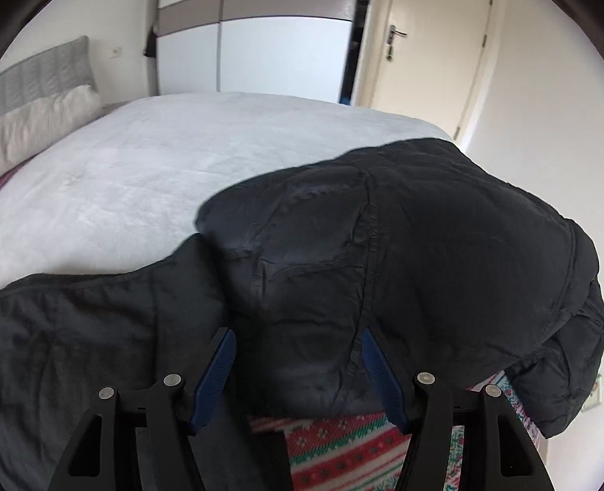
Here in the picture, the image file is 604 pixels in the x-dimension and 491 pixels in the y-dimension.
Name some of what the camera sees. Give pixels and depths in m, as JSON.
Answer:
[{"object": "black jacket", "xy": [400, 247], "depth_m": 0.161}]

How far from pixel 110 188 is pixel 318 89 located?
1.467 m

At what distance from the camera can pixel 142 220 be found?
25.7cm

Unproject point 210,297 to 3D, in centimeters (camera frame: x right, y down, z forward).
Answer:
(-6.2, 3.5, 15.6)

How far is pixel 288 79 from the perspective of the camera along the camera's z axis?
1.360 m

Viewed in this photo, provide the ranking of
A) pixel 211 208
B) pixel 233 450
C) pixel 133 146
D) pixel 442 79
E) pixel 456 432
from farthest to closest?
pixel 442 79 → pixel 133 146 → pixel 211 208 → pixel 456 432 → pixel 233 450

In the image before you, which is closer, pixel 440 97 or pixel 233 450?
pixel 233 450

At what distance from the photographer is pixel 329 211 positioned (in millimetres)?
193

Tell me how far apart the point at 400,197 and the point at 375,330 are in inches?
4.89

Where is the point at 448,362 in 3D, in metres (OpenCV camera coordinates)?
(0.093, 0.072, 0.121)

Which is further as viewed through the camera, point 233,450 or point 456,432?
point 456,432

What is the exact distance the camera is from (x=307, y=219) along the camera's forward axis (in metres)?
0.195

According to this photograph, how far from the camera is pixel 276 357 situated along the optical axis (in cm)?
14.1

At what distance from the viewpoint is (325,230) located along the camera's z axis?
0.184 meters

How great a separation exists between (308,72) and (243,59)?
47.2 cm

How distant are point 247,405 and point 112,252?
224mm

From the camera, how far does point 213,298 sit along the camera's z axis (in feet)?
0.510

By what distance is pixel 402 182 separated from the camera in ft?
0.646
